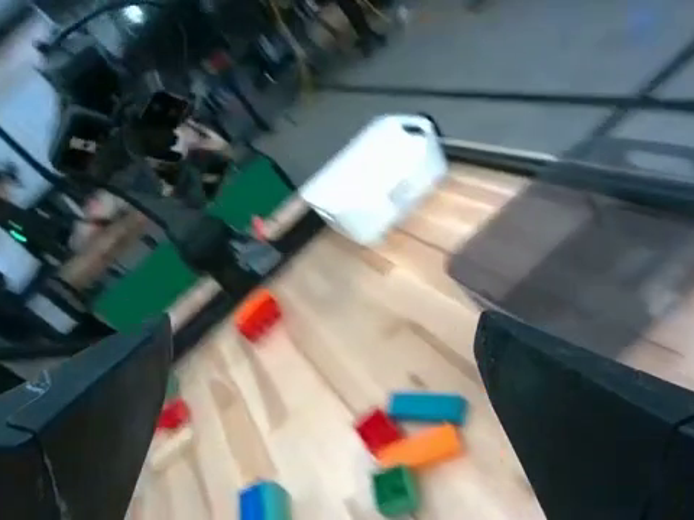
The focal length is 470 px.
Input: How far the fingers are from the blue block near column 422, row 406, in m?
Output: 0.327
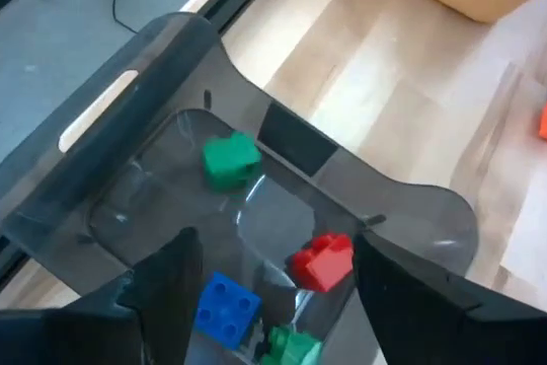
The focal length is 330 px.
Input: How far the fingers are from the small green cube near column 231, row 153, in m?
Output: 0.098
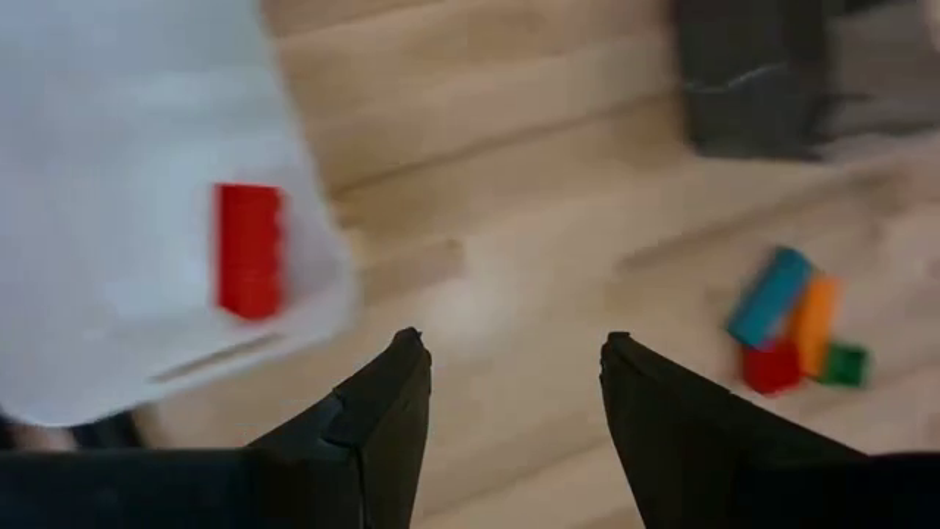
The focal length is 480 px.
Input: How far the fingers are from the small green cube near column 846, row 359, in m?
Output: 0.352
